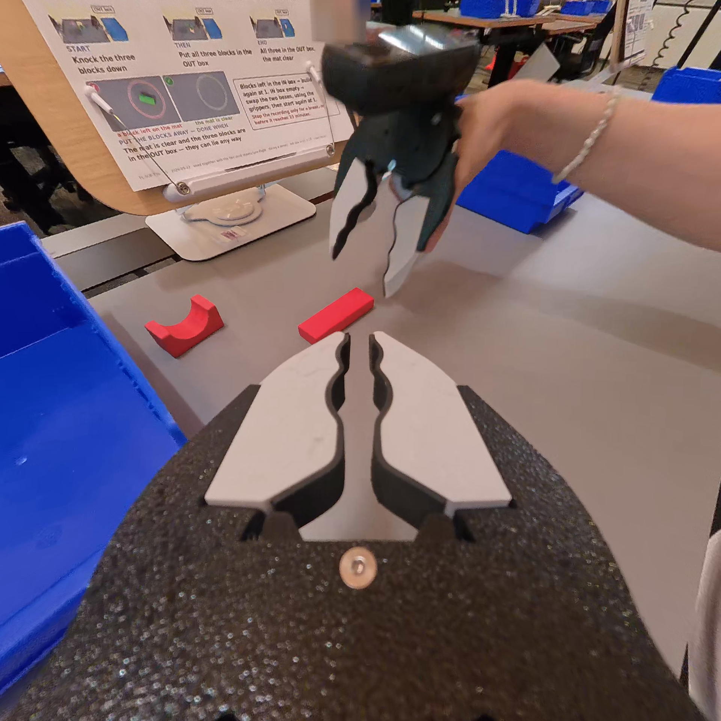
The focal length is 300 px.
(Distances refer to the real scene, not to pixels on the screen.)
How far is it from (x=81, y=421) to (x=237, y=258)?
0.256 m

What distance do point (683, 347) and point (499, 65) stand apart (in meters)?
4.338

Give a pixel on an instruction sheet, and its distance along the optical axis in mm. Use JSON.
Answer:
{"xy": [195, 97], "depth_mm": 306}

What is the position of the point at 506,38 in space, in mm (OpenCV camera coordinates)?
(1232, -2713, 2549)

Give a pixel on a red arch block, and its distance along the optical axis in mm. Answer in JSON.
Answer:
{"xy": [185, 326], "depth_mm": 320}

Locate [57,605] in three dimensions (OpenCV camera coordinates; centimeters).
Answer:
(-14.7, 11.9, 14.7)

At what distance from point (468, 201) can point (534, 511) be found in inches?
21.93

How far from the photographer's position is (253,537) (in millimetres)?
60

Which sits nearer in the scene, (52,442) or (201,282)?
(52,442)

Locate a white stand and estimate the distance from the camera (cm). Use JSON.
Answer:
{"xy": [230, 218], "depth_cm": 45.7}

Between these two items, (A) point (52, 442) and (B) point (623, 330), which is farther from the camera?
(B) point (623, 330)

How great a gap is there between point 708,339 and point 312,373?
0.480 m

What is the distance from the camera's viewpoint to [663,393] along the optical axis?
11.69 inches

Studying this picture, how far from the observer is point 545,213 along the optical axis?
43.7cm

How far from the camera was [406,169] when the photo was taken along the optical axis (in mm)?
236

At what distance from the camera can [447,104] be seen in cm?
20.7

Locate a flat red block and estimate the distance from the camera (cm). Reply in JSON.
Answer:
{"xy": [336, 315], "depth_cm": 33.0}

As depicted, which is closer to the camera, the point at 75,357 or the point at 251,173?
the point at 75,357

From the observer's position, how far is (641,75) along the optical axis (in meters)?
4.304

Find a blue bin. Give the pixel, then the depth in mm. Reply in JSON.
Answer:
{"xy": [58, 390], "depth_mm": 277}

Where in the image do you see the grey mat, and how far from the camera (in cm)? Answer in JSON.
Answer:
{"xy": [527, 351], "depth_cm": 32.7}

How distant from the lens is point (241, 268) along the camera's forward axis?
1.316ft

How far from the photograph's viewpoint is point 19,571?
0.640ft
